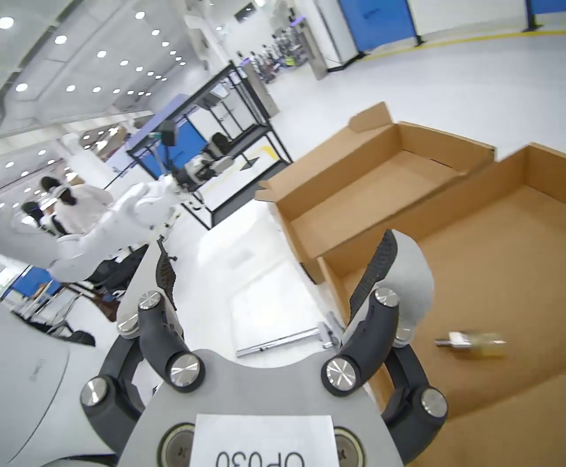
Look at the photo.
From the lens, the small brass-and-steel fitting at <471, 344> is about 0.207 metres away.
From the lens, the surface at <382, 307> is about 0.073 metres away.
From the lens, the surface at <403, 44> is about 2.996 metres away.
From the lens, the surface at <418, 16> is about 2.495 metres away.
From the lens, the surface at <241, 250> is about 0.582 metres away.
From the lens, the surface at <404, 40> is about 3.054 metres away.
